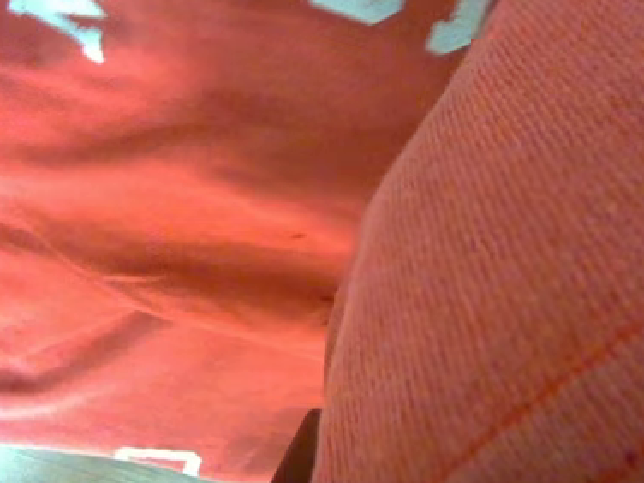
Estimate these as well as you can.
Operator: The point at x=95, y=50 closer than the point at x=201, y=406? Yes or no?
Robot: Yes
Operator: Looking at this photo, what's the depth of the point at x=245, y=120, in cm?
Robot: It's about 17.3 cm away.
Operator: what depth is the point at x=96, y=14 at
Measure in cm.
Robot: About 17.4 cm.
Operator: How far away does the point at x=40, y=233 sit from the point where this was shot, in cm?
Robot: 21.0 cm from the camera.
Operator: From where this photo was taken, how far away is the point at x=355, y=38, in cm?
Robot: 15.6 cm, roughly.
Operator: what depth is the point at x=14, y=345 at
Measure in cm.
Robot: I'd say 23.5 cm.
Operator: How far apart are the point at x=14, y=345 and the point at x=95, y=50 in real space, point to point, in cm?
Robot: Around 12.9 cm.
